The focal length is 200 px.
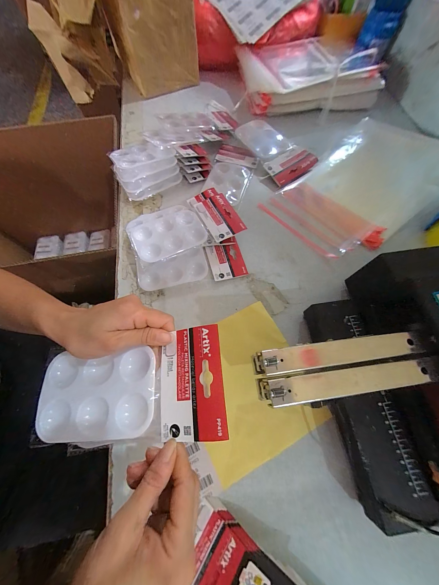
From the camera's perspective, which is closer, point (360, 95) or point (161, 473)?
point (161, 473)

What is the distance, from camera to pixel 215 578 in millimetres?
217

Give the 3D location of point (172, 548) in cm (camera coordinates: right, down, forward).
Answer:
(-3.2, 17.0, 13.4)

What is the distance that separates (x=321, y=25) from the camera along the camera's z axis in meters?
0.52

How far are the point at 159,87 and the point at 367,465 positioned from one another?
92.4 cm

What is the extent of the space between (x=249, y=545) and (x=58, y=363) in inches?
11.45

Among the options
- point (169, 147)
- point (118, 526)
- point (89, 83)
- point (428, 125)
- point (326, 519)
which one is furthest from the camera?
point (89, 83)

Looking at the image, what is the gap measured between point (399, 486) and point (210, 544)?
0.22 m

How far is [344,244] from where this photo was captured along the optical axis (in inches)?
14.95

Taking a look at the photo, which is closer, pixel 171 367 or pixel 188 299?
pixel 171 367

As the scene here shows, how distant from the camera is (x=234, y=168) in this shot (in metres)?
0.46

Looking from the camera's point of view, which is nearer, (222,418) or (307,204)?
(222,418)

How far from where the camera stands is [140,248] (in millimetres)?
344

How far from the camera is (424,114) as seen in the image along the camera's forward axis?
18.86 inches

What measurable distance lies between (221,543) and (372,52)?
981 millimetres

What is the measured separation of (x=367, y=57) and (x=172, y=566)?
3.046ft

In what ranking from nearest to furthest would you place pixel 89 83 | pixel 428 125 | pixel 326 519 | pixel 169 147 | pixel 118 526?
1. pixel 118 526
2. pixel 326 519
3. pixel 169 147
4. pixel 428 125
5. pixel 89 83

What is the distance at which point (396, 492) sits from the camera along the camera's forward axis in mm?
224

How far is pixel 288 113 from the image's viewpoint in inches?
20.70

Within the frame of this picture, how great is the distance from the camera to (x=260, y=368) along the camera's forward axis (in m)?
0.23

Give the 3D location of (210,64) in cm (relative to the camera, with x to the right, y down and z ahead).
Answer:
(-2.8, -69.3, 61.3)

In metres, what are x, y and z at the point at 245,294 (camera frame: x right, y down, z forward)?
(0.046, 0.003, 0.360)

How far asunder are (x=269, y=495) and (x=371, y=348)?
0.747 ft
